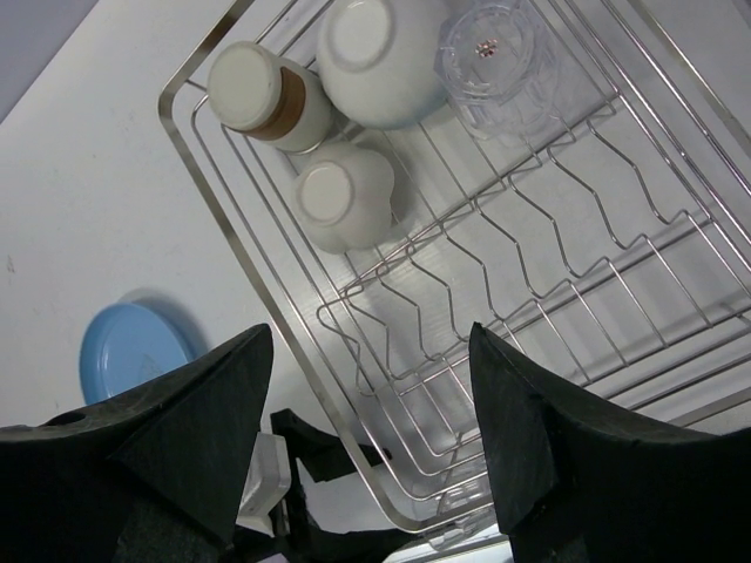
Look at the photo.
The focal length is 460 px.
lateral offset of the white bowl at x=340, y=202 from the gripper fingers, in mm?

left: 32

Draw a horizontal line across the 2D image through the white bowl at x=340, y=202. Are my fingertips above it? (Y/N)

N

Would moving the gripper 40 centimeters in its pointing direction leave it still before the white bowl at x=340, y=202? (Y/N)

N

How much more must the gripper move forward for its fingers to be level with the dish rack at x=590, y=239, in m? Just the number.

0.176

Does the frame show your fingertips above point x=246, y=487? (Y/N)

Y

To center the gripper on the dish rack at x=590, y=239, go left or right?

right

